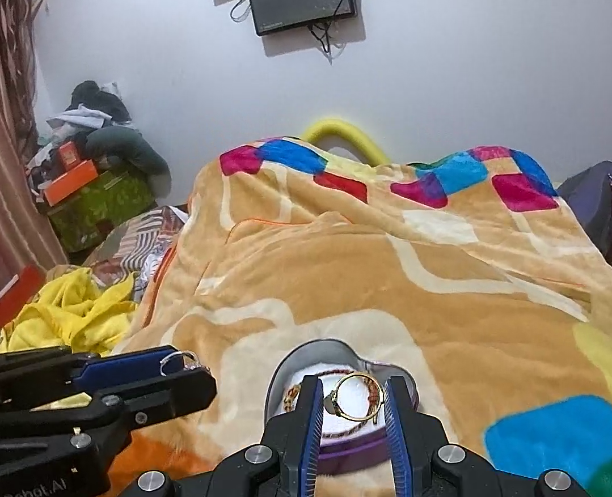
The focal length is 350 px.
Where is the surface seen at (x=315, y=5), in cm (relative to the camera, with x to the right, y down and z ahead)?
(0.2, -92.2, 109.1)

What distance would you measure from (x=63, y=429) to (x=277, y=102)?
1.509m

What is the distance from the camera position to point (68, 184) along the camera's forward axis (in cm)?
132.3

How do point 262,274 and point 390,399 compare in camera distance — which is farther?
point 262,274

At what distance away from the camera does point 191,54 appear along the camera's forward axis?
138.2 centimetres

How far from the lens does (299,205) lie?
60.4cm

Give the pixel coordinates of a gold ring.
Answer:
(357,396)

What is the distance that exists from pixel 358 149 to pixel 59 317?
1.225 metres

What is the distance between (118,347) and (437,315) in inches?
15.31

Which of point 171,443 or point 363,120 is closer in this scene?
point 171,443

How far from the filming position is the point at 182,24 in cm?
130.6

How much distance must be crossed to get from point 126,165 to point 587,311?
1872 mm

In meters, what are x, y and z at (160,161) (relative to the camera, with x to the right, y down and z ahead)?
(-0.766, -0.476, 1.703)

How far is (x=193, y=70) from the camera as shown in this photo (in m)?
1.425

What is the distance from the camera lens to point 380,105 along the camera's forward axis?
4.320ft

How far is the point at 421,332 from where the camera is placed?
27.0 centimetres

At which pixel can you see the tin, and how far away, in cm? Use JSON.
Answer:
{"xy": [354, 443], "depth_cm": 17.2}

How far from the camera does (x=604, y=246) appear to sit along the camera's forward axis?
0.950 metres

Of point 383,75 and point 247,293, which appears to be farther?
point 383,75
